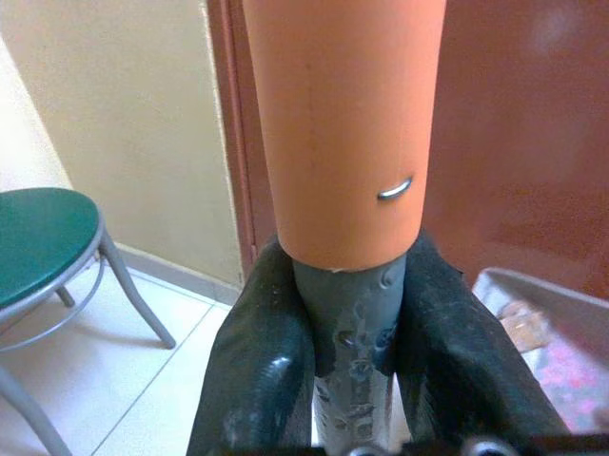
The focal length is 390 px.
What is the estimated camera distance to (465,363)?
56 millimetres

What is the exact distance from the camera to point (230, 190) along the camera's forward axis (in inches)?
32.30

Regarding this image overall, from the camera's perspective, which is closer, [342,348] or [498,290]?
[342,348]

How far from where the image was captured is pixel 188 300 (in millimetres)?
1016

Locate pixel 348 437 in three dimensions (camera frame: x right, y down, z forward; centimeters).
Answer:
(0.9, 4.8, 8.9)

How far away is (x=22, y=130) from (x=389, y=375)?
3.695ft

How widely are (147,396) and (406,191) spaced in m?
0.966

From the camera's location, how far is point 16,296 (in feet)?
1.832

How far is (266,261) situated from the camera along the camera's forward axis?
2.93 inches

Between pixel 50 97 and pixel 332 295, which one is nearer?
pixel 332 295

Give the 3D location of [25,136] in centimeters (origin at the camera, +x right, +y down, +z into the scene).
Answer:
(-68.7, -22.1, 93.0)

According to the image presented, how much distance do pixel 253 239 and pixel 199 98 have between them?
0.327m

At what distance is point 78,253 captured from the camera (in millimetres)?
638

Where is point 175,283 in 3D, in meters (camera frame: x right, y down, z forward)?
(-0.397, 0.168, 1.152)

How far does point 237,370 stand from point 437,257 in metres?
0.040

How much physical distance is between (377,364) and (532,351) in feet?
2.270

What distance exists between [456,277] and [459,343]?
0.014 meters

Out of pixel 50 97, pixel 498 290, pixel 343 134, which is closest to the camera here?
pixel 343 134

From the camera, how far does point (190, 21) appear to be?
63.4 cm

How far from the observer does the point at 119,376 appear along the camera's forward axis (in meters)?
0.866

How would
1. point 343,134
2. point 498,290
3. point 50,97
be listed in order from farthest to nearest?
point 50,97
point 498,290
point 343,134

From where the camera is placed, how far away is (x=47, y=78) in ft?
2.807

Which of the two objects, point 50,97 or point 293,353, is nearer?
point 293,353
